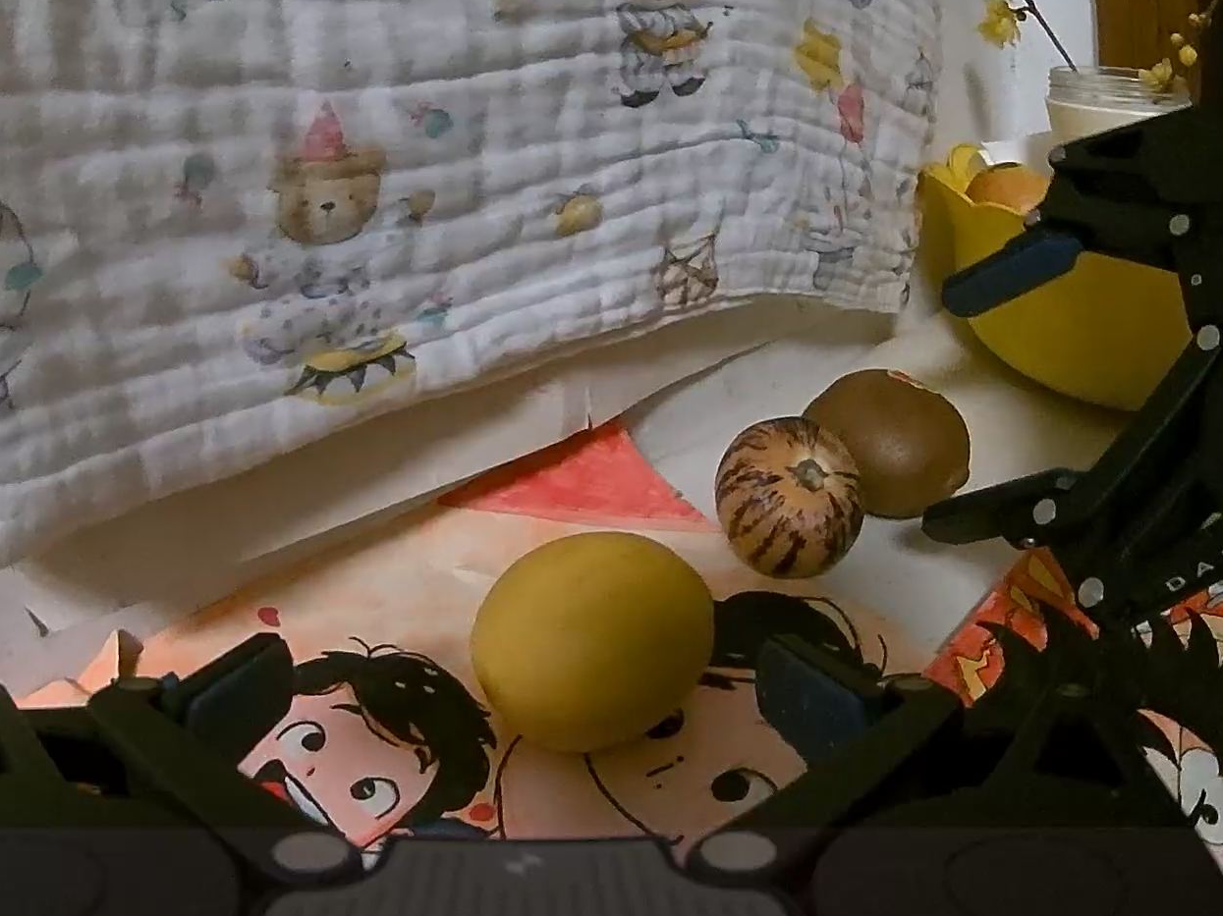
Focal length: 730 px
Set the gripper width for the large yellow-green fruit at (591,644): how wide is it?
6.0 centimetres

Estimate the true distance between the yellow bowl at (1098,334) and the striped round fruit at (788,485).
18.8 centimetres

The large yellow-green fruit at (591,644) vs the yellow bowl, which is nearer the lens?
the large yellow-green fruit

